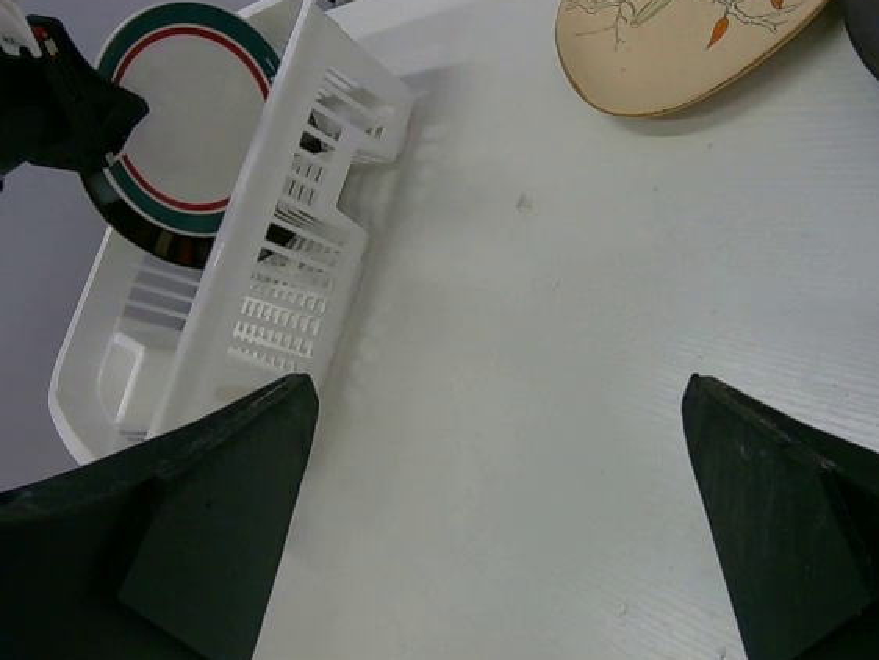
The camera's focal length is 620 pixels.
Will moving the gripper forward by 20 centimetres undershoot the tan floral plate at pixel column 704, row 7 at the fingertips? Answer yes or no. yes
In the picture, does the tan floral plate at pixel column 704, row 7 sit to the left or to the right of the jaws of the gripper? right
